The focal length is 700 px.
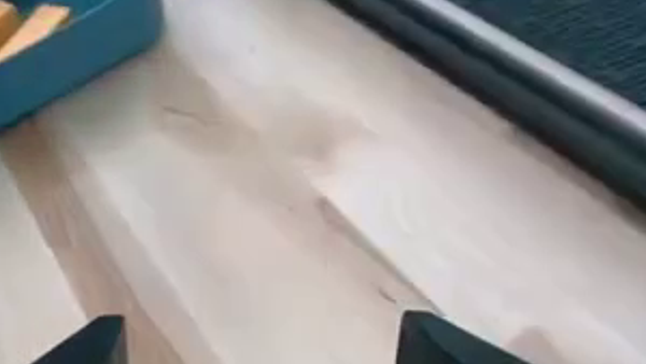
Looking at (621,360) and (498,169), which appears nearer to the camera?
(621,360)

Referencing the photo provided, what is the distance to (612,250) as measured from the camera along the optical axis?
0.324 metres

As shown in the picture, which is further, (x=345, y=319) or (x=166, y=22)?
(x=166, y=22)

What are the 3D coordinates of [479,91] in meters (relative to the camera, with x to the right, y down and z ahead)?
(0.079, -0.047, 0.391)

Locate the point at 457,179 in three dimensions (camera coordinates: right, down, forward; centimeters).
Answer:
(6.4, 0.0, 36.1)

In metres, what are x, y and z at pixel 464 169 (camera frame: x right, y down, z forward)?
(0.067, -0.006, 0.365)

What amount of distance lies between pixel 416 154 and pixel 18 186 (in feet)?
0.767

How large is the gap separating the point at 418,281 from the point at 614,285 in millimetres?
78

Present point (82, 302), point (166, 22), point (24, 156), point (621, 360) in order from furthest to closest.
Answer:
point (166, 22) → point (24, 156) → point (82, 302) → point (621, 360)

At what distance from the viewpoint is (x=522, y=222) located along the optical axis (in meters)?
0.339

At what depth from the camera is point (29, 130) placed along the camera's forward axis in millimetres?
435

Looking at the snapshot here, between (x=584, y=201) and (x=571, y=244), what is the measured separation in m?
0.025

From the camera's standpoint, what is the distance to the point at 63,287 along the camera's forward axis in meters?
0.346

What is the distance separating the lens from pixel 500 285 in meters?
0.319

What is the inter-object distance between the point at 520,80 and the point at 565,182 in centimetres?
6.3

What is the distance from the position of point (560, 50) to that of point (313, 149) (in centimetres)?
48.5

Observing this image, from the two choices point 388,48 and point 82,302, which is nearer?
point 82,302

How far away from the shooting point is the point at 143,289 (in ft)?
1.114

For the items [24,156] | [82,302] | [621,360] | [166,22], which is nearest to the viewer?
[621,360]

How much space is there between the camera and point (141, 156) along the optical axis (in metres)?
0.404

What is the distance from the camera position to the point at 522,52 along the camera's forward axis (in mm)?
394

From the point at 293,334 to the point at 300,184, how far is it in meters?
0.090

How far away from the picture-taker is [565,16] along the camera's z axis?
823 mm
